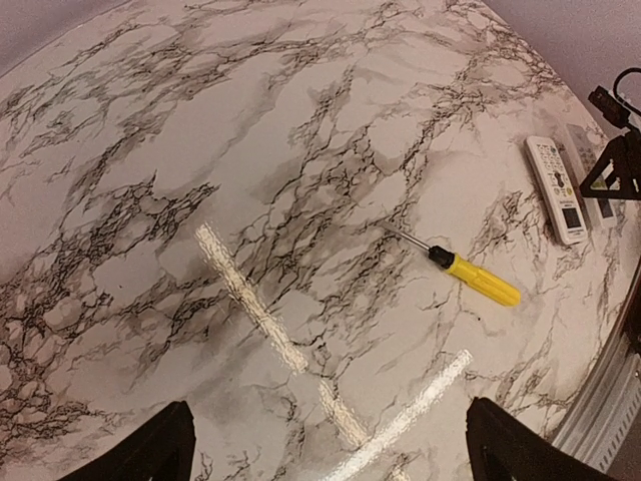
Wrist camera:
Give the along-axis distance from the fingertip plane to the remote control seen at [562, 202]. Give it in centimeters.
Approx. 23.8 cm.

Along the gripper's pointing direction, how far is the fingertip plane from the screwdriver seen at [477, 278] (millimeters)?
That'd be 170 mm.

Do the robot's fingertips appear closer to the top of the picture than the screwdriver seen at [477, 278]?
No.

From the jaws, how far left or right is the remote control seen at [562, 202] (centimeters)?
Close to 25.5 cm right.

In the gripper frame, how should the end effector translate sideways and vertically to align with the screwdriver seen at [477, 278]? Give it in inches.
It's 4.9 in right and 1.8 in down in the gripper's frame.

